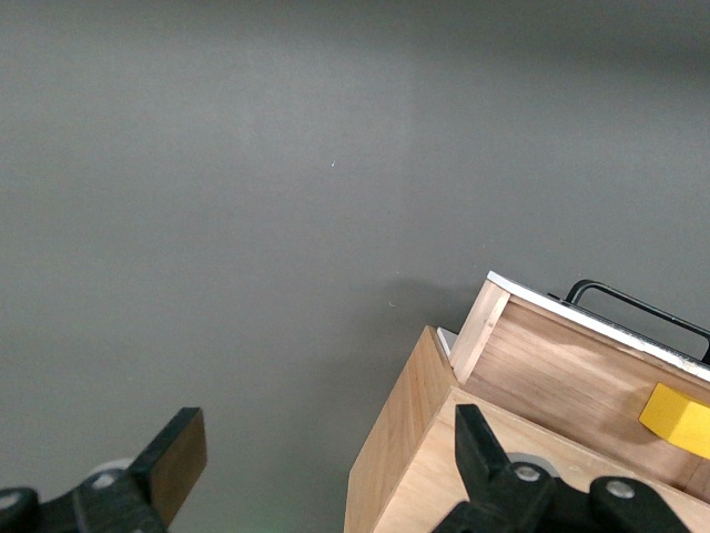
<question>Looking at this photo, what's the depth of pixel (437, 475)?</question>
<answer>408 mm</answer>
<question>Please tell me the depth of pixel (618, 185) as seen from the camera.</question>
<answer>558 mm</answer>
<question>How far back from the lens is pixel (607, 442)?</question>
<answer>481 mm</answer>
